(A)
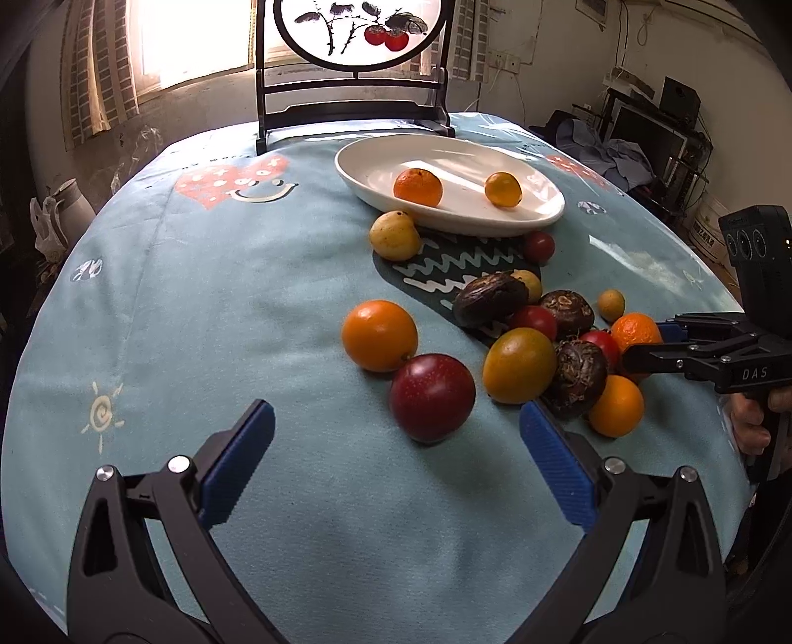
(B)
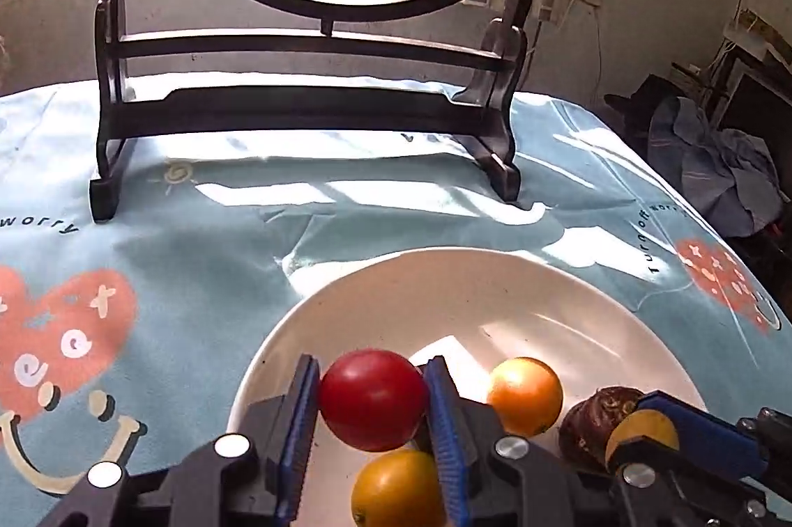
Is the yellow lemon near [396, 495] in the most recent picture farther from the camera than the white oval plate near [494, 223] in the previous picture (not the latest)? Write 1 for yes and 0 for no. 0
